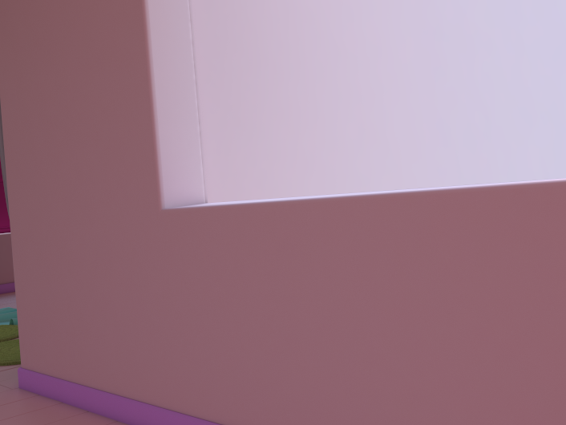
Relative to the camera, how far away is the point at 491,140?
492cm

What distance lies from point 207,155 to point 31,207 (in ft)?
3.67

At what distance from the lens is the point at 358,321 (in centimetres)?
218

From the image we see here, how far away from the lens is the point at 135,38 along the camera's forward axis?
9.41 feet

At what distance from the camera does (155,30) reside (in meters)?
2.85

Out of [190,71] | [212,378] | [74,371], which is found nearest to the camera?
[212,378]

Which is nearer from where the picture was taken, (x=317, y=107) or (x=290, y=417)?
(x=290, y=417)

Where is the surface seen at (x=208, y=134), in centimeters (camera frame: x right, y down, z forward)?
(-33, -35, 312)

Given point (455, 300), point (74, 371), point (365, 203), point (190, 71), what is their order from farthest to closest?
point (74, 371), point (190, 71), point (365, 203), point (455, 300)

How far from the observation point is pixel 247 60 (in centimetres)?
331

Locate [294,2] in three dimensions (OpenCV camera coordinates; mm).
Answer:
(59, -1059, 3560)

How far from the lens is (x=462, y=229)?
1909 mm

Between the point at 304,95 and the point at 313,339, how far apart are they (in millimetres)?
1614

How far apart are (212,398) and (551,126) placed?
13.0ft

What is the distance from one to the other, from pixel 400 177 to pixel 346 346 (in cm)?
208

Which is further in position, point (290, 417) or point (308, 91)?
point (308, 91)

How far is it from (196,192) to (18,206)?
4.28 ft

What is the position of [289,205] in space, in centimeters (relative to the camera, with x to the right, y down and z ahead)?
(2, -2, 234)

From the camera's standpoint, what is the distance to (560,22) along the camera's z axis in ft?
19.1

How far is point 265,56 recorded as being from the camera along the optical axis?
11.2 feet

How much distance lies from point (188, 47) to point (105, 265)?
1.03 meters

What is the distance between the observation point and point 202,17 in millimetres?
3123

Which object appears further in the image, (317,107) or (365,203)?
(317,107)
